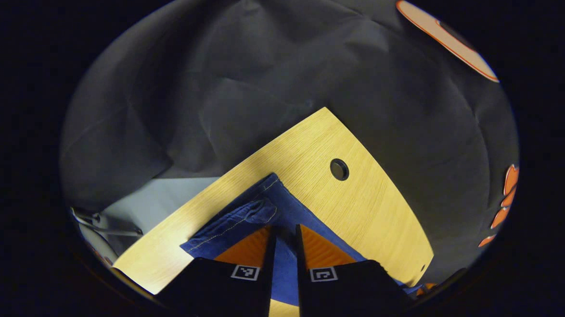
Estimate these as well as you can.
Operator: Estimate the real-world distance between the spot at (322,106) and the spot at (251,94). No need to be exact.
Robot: 261 mm
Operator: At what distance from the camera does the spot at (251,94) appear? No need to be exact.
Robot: 516 mm
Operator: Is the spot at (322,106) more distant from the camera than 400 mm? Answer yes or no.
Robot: Yes
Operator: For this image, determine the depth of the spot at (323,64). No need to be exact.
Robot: 340 mm
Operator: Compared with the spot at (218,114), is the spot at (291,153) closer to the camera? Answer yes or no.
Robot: Yes
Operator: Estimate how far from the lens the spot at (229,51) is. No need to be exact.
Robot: 360 mm
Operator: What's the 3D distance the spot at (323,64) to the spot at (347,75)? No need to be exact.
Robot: 75 mm
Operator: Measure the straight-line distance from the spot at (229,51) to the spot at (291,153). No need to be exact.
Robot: 430 mm
